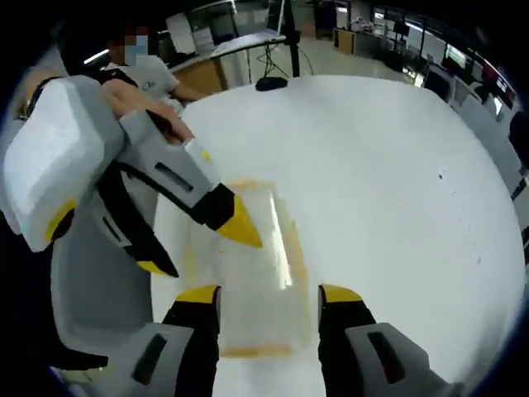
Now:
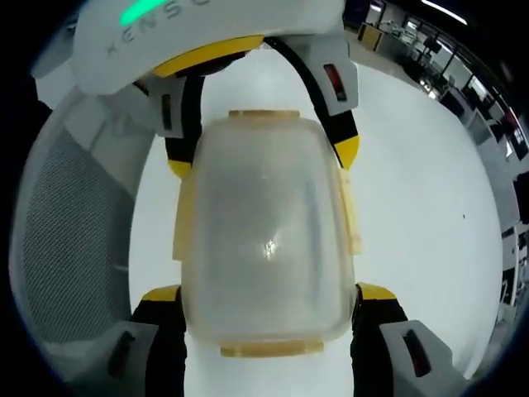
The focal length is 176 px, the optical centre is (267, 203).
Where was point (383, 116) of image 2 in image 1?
[335, 114]
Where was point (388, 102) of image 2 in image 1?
[343, 101]
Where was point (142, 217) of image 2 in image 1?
[162, 220]
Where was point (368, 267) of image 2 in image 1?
[322, 228]
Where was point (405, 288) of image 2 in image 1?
[370, 244]
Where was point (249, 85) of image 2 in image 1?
[226, 122]
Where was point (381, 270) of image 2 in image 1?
[336, 230]
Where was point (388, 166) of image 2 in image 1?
[337, 151]
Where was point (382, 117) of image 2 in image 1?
[334, 115]
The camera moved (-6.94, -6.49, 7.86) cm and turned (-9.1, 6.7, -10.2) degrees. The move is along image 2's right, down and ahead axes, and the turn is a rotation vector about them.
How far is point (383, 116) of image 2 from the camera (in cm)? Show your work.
Match in image 1: (335, 114)
Lens distortion: too large to triangulate
Estimated depth ≈ 26.0 cm
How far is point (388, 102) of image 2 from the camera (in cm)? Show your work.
Match in image 1: (343, 101)
Lens distortion: too large to triangulate
Estimated depth ≈ 28.6 cm
